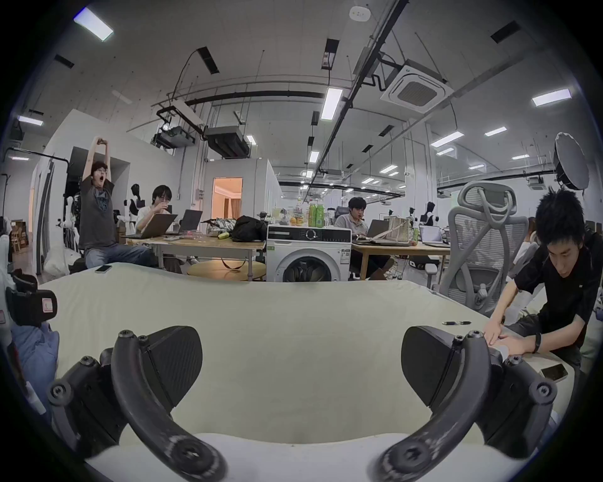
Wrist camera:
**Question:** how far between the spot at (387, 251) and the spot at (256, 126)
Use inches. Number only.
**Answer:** 278.5

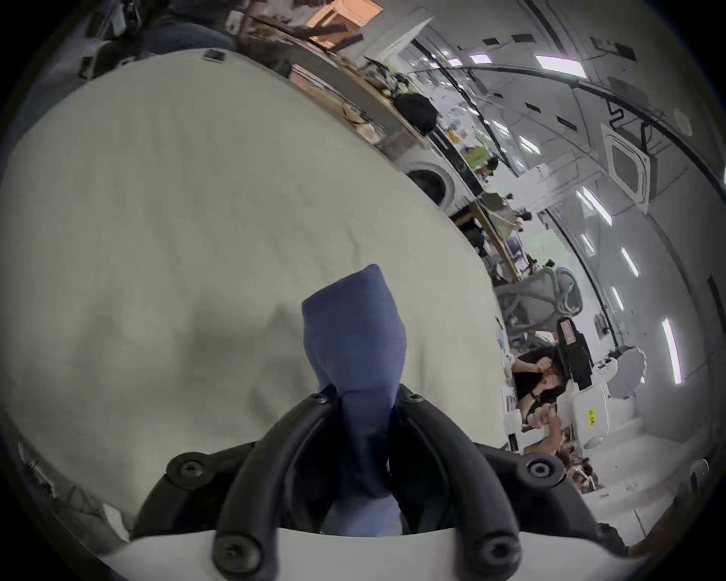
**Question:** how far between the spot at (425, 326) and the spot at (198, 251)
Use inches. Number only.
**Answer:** 16.6

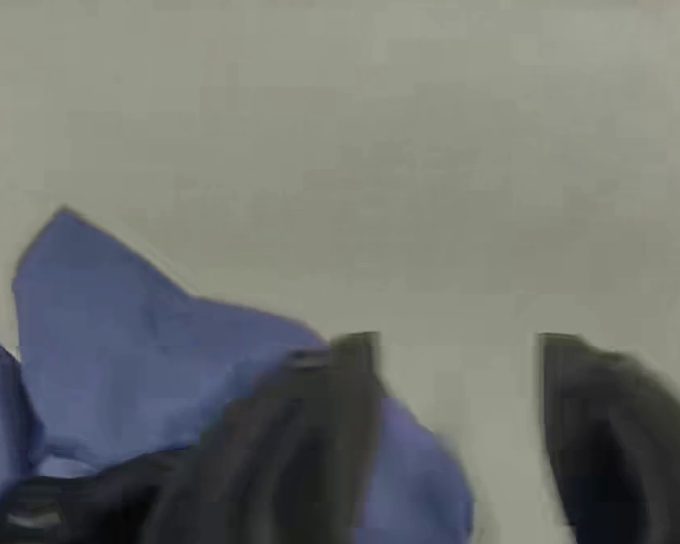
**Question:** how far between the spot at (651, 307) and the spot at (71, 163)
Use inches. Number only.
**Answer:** 16.6

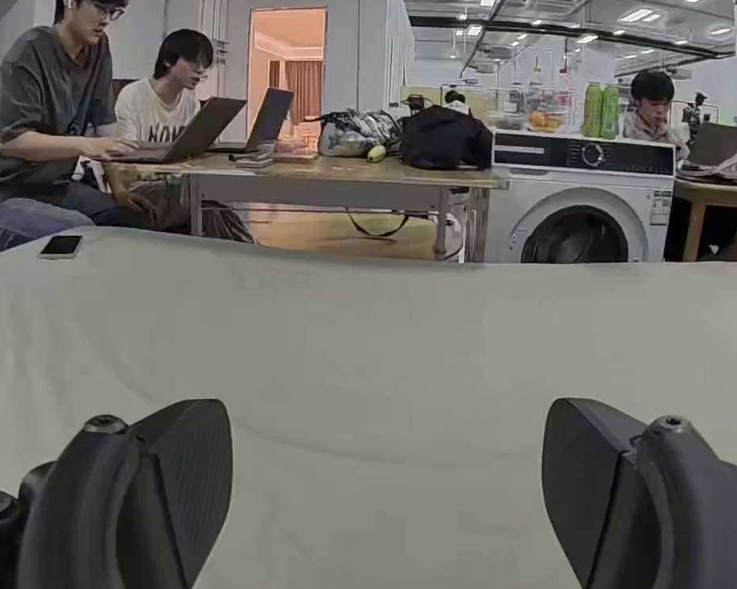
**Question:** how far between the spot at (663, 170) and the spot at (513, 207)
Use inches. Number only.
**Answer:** 19.1

